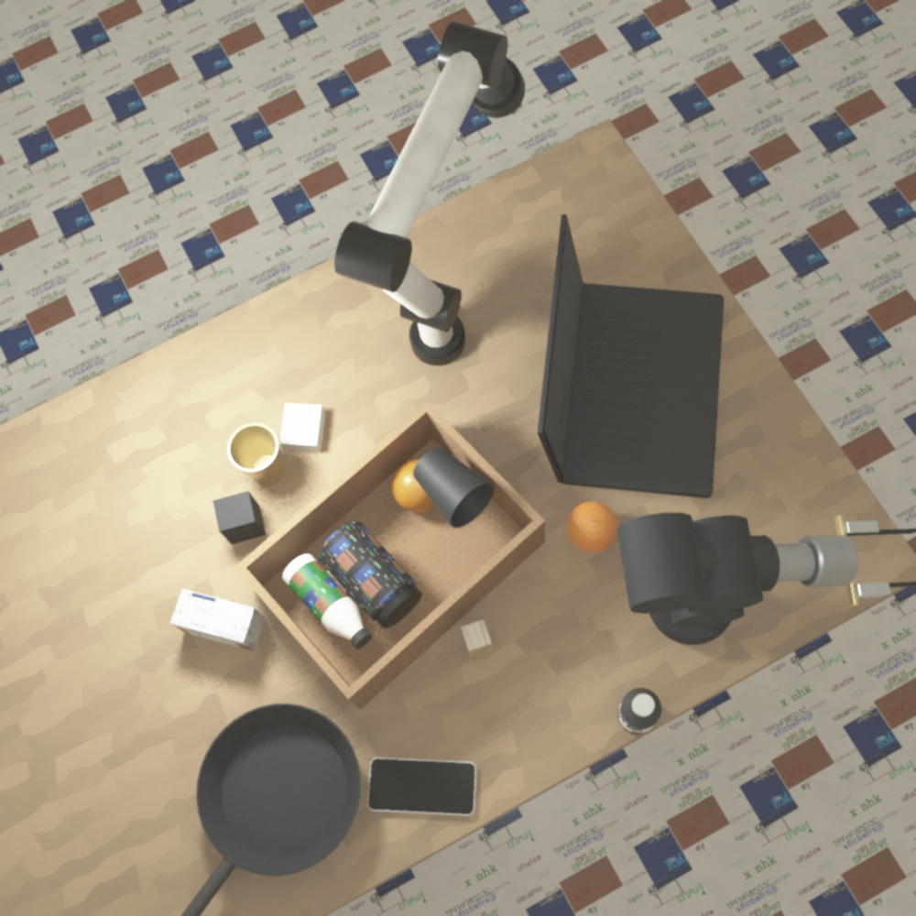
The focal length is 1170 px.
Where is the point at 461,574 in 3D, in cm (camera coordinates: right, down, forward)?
(0.5, 18.1, 181.3)

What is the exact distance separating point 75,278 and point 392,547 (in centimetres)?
131.9

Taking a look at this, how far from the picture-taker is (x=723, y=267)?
8.629 feet

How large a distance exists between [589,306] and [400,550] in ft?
1.682

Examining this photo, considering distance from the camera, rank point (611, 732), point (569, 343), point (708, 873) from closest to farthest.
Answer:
point (611, 732)
point (569, 343)
point (708, 873)

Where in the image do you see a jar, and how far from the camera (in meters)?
(369, 574), 1.696 meters

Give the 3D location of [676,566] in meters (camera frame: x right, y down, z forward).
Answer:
(0.273, 0.136, 1.466)

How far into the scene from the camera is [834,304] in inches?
101.67

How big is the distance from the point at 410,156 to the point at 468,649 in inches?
27.86

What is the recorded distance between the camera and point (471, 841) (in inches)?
89.07

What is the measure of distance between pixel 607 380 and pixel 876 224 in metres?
1.099

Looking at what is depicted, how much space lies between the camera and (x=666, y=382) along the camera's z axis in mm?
1886

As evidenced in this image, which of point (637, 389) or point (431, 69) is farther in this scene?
point (431, 69)

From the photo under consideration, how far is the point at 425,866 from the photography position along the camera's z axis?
225.3 cm

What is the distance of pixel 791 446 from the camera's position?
1.849m

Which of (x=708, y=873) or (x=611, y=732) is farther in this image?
(x=708, y=873)

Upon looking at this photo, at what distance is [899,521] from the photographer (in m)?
2.412

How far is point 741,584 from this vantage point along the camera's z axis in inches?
59.31

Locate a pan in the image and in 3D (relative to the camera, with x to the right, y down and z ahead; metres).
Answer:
(275,793), at (-0.269, 0.493, 1.722)
